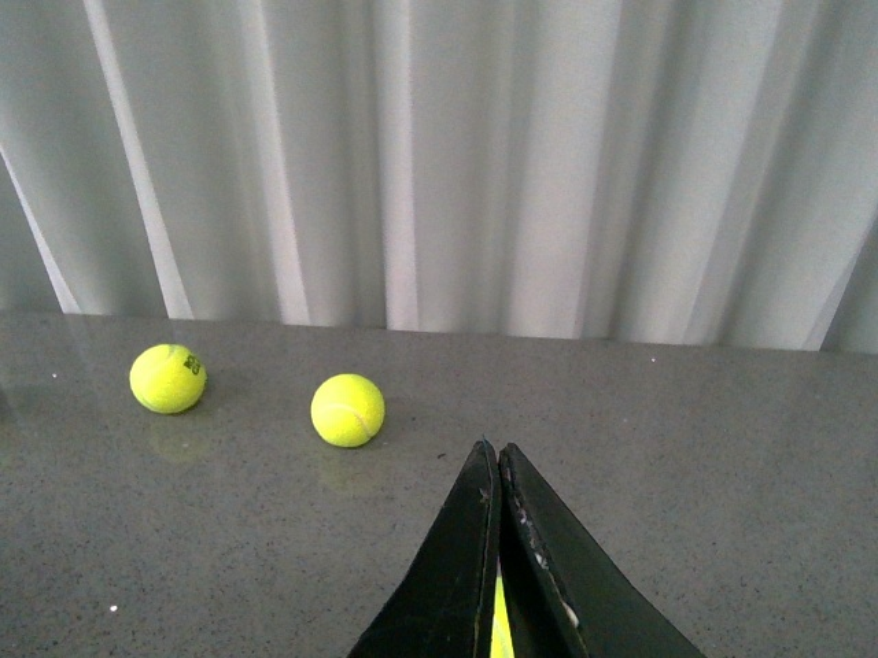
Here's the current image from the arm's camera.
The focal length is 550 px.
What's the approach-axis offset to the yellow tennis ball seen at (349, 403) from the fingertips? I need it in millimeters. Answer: 315 mm
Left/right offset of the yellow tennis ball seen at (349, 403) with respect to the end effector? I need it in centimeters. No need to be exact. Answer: 9 cm left
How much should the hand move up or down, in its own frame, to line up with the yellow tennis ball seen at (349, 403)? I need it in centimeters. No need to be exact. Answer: 23 cm down
